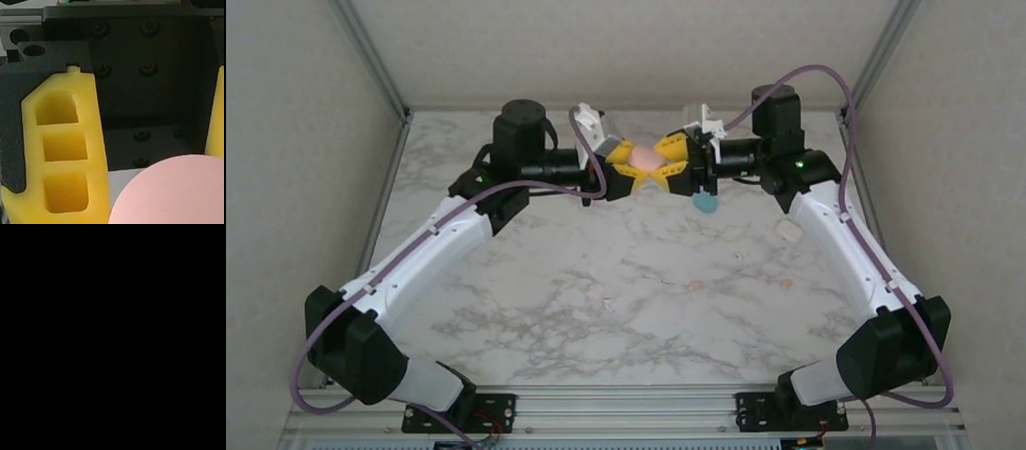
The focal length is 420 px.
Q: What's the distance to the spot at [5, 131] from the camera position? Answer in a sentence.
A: It's roughly 11.3 cm from the lens.
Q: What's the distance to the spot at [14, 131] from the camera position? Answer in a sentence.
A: It's roughly 11.3 cm from the lens.
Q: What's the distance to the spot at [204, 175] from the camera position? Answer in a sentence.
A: It's roughly 9.3 cm from the lens.
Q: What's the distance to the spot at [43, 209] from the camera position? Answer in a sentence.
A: It's roughly 10.1 cm from the lens.
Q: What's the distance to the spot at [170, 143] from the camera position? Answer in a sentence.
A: It's roughly 16.5 cm from the lens.
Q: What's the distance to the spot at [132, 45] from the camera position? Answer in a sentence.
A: It's roughly 14.4 cm from the lens.
